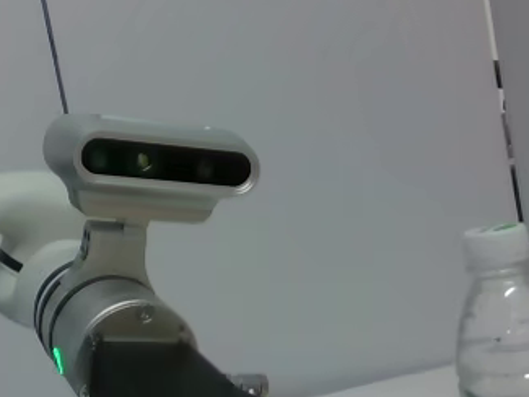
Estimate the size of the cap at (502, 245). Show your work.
True span ≈ 3.1 cm
Opposite edges: (464, 252), (528, 241)
Span in the image = sqrt((528 - 464)^2 + (252 - 241)^2) = 65 px
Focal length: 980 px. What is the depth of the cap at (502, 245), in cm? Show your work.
Depth = focal length * true span / span in the image = 980 * 3.1 / 65 = 46.7 cm
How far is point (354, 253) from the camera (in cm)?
92.7
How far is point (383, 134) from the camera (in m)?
0.920
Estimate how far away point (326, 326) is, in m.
0.930
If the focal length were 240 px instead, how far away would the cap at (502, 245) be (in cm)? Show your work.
Depth = focal length * true span / span in the image = 240 * 3.1 / 65 = 11.4 cm
